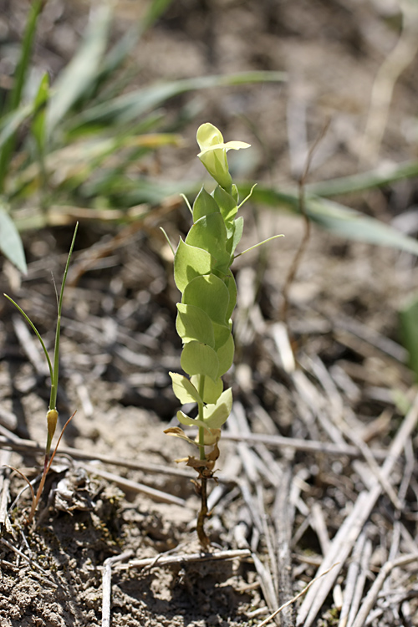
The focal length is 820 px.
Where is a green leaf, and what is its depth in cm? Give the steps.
Location: (80, 69)
Opposite edges: (48, 131), (109, 7)
Size in pixels = sqrt((109 - 48)^2 + (131 - 7)^2) = 138 px
Actual size ≈ 5.4 cm
Depth = focal length * actual size / size in pixels = 820 * 5.4 / 138 = 32.1 cm
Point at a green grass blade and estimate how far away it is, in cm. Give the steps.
Location: (164, 94)
Opposite edges: (72, 120), (281, 72)
Size in pixels = sqrt((281 - 72)^2 + (120 - 72)^2) = 214 px
Actual size ≈ 7.8 cm
Depth = focal length * actual size / size in pixels = 820 * 7.8 / 214 = 29.9 cm
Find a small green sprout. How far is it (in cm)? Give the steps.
Location: (209, 307)
Opposite edges: (202, 544), (216, 129)
Size in pixels = sqrt((216 - 202)^2 + (544 - 129)^2) = 415 px
Actual size ≈ 8.7 cm
Depth = focal length * actual size / size in pixels = 820 * 8.7 / 415 = 17.2 cm
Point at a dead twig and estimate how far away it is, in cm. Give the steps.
Location: (186, 558)
Opposite edges: (118, 567), (250, 552)
Size in pixels = sqrt((250 - 118)^2 + (567 - 552)^2) = 133 px
Actual size ≈ 3.2 cm
Depth = focal length * actual size / size in pixels = 820 * 3.2 / 133 = 19.7 cm
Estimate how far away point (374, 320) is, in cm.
32.6
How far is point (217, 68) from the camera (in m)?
0.402
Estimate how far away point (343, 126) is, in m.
0.401
